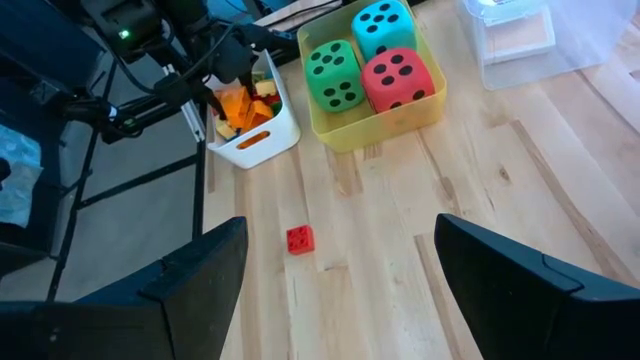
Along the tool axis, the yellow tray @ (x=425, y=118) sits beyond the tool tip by 36 centimeters.
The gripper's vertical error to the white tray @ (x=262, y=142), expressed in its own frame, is 7 centimeters down.
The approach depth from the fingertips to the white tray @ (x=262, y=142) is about 40 centimeters.
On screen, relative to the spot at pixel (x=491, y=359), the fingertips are higher.
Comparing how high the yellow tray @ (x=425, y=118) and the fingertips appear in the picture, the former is higher.
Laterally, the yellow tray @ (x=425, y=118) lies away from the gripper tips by 14 centimeters to the right.
